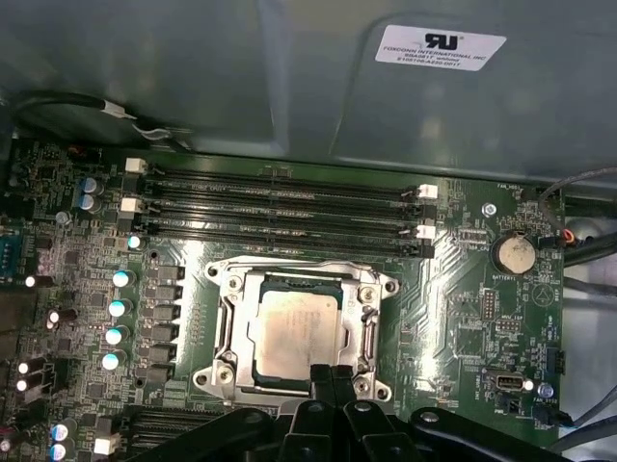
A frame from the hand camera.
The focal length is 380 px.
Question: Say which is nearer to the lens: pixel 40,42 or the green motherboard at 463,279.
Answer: pixel 40,42

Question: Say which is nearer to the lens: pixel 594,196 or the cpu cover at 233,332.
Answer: cpu cover at 233,332

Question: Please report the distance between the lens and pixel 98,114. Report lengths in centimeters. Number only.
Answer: 16.8

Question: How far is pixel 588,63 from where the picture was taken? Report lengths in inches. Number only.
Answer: 3.9

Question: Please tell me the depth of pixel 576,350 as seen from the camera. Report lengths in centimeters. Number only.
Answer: 21.8

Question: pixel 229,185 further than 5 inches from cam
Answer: yep

